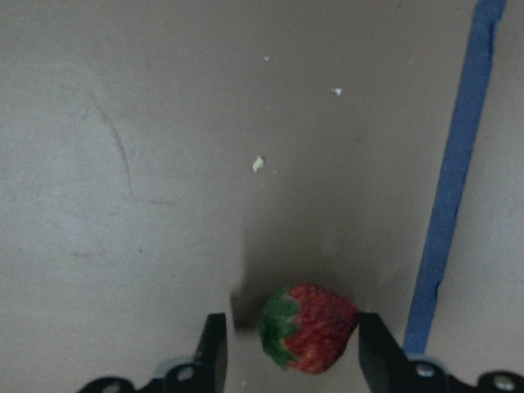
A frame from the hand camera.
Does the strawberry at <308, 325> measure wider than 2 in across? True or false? False.
